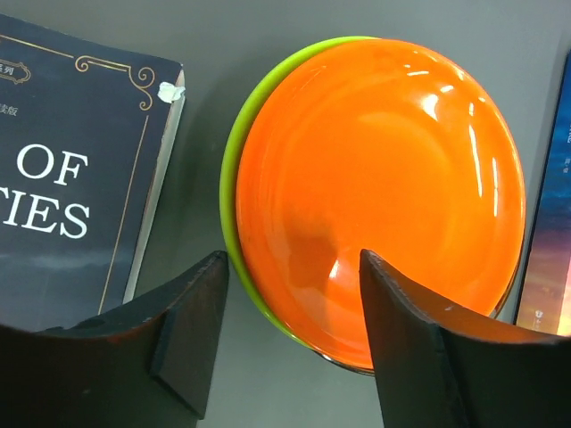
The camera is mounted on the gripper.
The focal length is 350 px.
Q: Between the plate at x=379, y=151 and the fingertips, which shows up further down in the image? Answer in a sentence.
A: The fingertips are further down in the image.
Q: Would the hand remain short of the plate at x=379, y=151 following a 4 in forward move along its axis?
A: No.
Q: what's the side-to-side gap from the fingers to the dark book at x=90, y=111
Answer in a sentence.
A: Measured left/right from the fingertips, the dark book at x=90, y=111 sits 3.1 in left.
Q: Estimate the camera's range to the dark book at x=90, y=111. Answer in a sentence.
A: The dark book at x=90, y=111 appears at a camera distance of 5.3 in.
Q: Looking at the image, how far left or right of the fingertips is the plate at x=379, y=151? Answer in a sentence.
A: I need to move sideways to line up with the plate at x=379, y=151, and the move is 1.6 in right.
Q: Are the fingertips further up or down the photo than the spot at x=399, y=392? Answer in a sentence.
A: In the photo, the fingertips appear further up.
